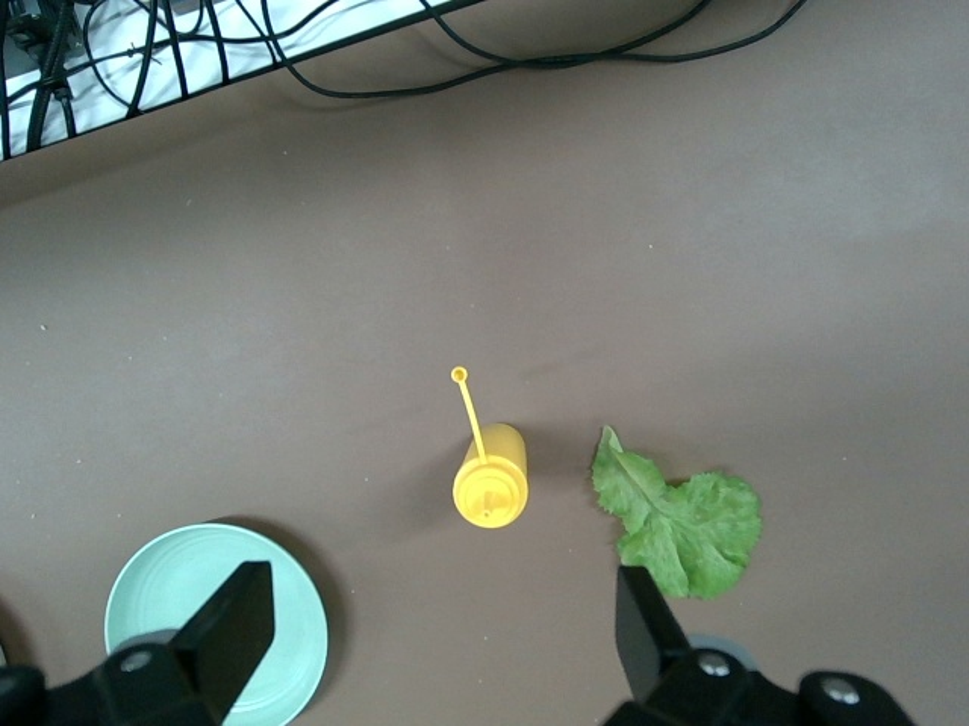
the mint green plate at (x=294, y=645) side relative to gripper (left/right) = left
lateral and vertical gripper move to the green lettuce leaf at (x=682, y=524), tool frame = right by 17.7 centimetres, down by 11.1 centimetres
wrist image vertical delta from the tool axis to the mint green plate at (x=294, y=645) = down by 23.2 centimetres
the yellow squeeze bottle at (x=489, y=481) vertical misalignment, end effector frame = down by 3.4 centimetres
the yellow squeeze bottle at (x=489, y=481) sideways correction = right by 1.3 centimetres
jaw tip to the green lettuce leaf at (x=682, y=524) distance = 37.9 centimetres
